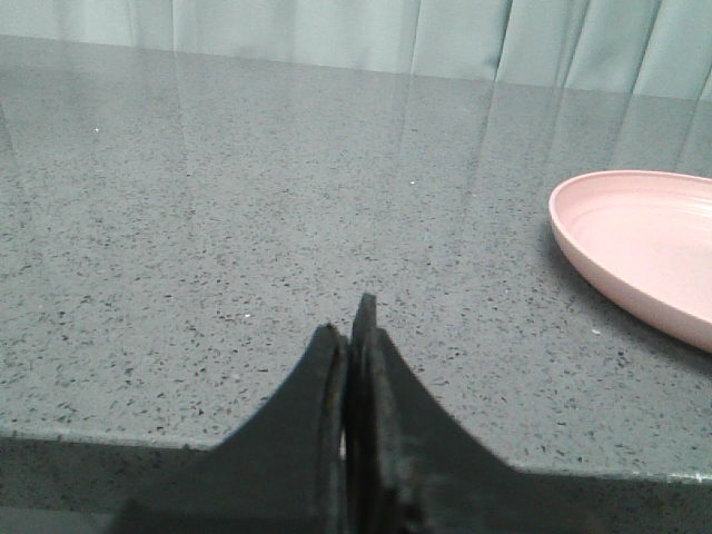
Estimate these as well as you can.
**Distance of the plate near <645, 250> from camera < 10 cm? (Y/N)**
N.

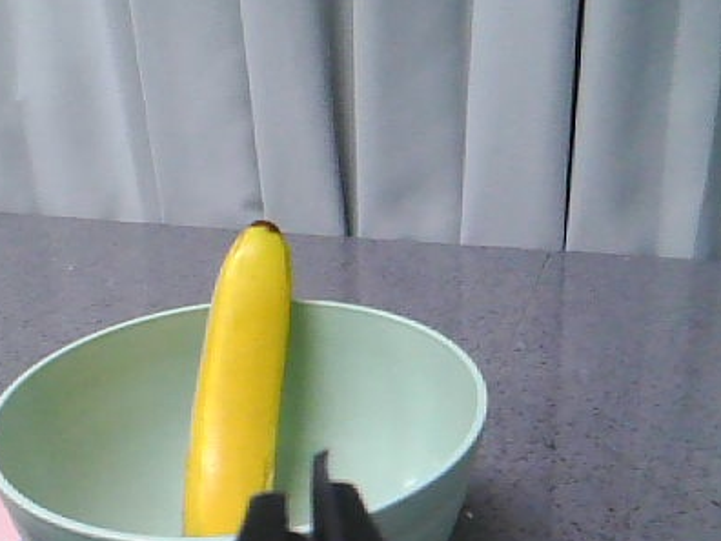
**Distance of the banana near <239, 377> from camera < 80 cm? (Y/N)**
Y.

